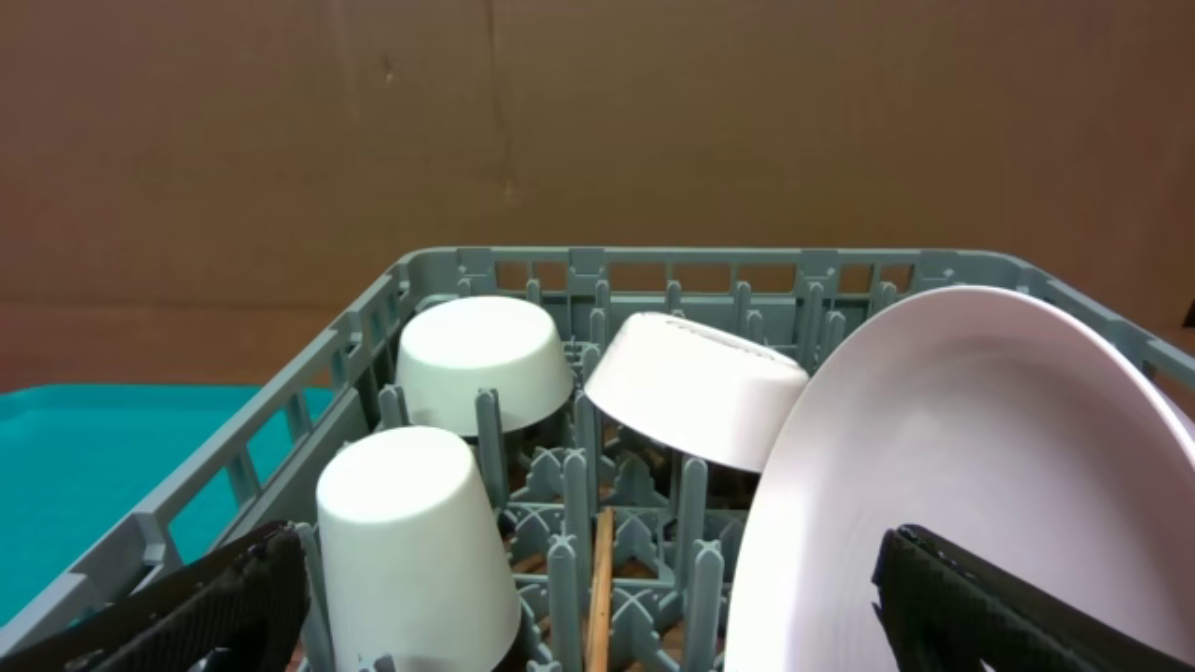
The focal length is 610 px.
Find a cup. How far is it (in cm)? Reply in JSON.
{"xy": [424, 609], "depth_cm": 21.4}
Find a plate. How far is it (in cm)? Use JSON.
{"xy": [981, 428], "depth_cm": 17.6}
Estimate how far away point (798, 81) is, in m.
0.528
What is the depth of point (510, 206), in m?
0.602
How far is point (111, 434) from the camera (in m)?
0.451
